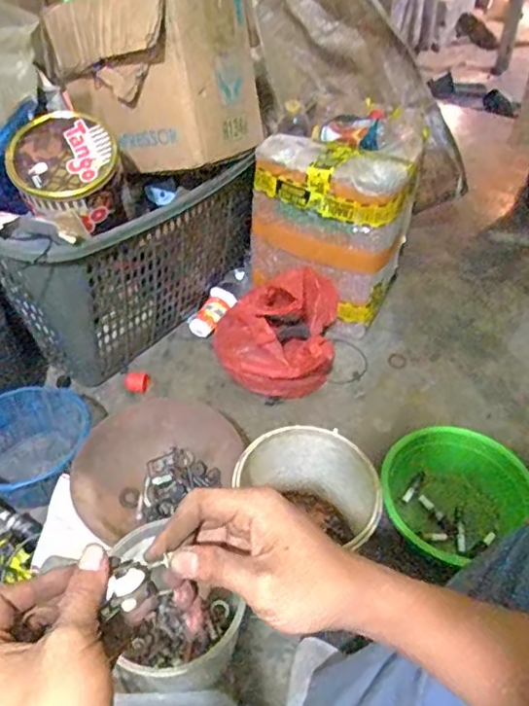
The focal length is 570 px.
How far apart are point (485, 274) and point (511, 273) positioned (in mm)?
51

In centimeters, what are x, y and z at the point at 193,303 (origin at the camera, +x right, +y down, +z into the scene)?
(-13.8, -9.6, 111.1)

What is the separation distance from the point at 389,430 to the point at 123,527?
0.487m

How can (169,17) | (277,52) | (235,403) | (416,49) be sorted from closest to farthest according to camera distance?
(169,17)
(235,403)
(277,52)
(416,49)

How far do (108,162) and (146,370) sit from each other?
408 mm

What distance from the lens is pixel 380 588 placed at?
347 millimetres

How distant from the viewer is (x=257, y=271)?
1.141 m

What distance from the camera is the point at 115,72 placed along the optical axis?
819mm

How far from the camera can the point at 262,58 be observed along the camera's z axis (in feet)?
3.962

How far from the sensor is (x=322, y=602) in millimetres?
335

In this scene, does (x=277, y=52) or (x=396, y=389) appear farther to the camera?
(x=277, y=52)

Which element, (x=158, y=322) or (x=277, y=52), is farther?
(x=277, y=52)

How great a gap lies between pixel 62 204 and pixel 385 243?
53.0 cm

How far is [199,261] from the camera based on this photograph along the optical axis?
3.423 ft

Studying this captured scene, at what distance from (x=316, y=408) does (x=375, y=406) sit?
114mm

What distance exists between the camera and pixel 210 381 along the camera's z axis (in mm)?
1050

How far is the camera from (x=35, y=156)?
75.9cm

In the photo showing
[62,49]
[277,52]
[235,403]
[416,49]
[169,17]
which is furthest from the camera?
[416,49]

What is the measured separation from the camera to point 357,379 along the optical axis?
3.471 feet

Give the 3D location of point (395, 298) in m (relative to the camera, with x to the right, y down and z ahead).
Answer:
(0.286, -0.120, 1.240)

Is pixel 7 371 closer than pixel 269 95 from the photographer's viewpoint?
Yes

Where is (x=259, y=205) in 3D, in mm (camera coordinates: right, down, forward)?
(-10, -265, 1017)

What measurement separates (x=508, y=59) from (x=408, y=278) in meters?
1.373
